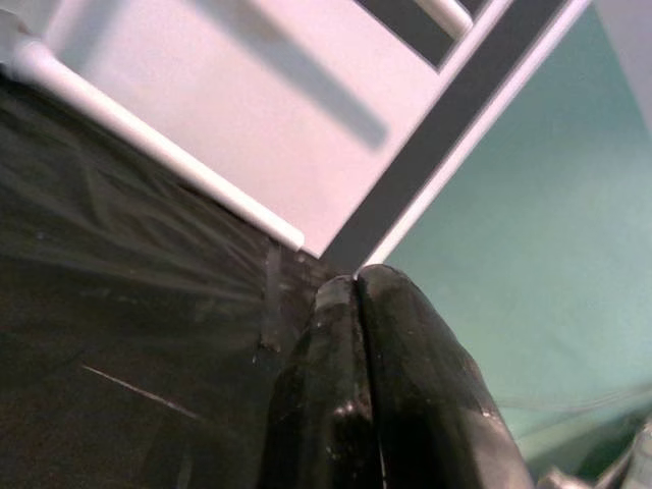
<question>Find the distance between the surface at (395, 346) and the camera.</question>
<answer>The surface at (395, 346) lies at roughly 64 millimetres from the camera.</answer>
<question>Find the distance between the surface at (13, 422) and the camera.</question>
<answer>The surface at (13, 422) lies at roughly 176 millimetres from the camera.</answer>
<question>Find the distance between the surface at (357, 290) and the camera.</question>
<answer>The surface at (357, 290) lies at roughly 85 millimetres from the camera.</answer>
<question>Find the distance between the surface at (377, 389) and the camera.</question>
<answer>The surface at (377, 389) lies at roughly 62 millimetres from the camera.</answer>
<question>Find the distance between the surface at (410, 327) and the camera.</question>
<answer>The surface at (410, 327) lies at roughly 66 millimetres from the camera.</answer>
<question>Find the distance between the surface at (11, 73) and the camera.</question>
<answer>The surface at (11, 73) lies at roughly 429 millimetres from the camera.</answer>
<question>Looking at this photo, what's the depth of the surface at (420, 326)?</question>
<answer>The distance between the camera and the surface at (420, 326) comes out to 66 millimetres.</answer>
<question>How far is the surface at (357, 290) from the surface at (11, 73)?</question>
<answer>The actual distance between the surface at (357, 290) and the surface at (11, 73) is close to 517 millimetres.</answer>
